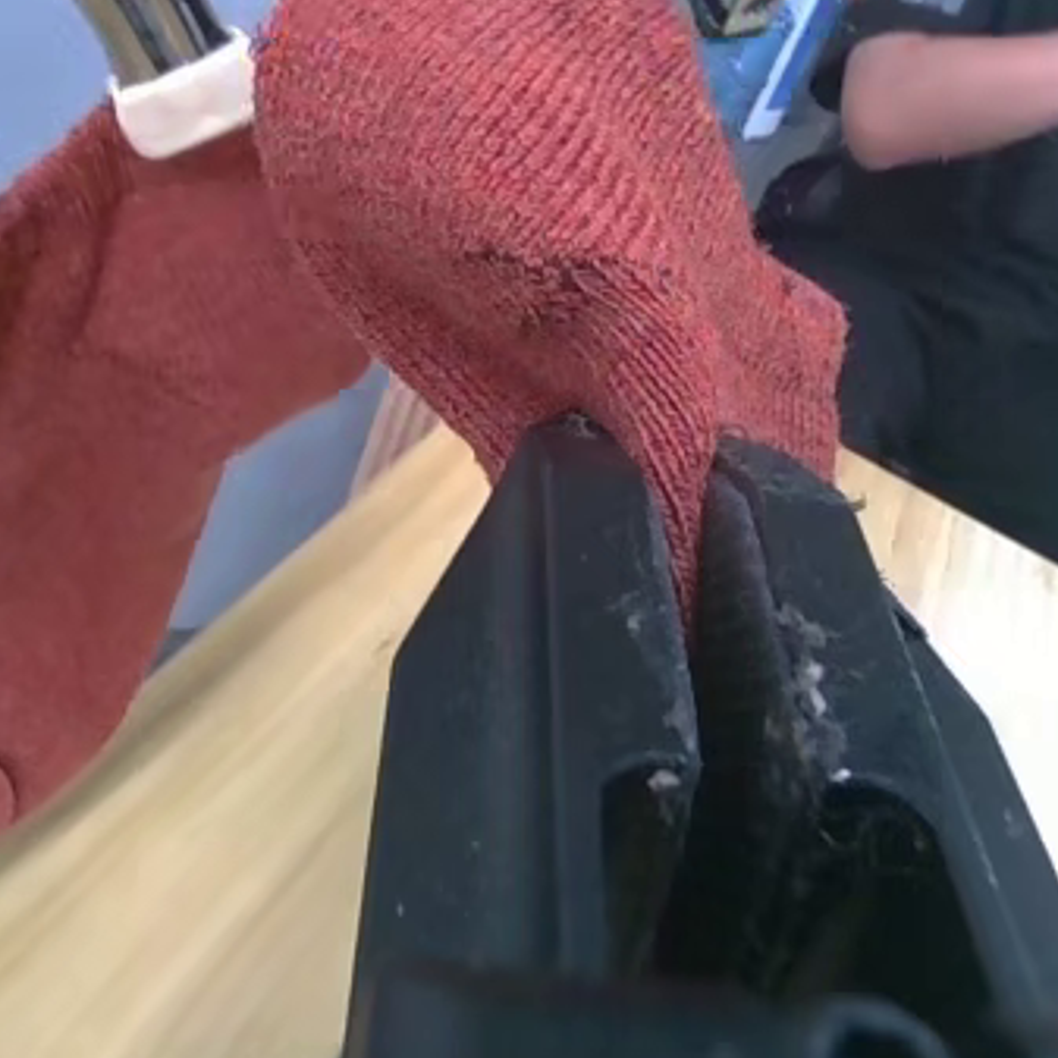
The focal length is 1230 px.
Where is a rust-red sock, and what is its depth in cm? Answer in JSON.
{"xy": [494, 155], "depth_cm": 8.8}
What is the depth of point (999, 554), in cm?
57.1
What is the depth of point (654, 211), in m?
0.09
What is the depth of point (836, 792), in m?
0.06
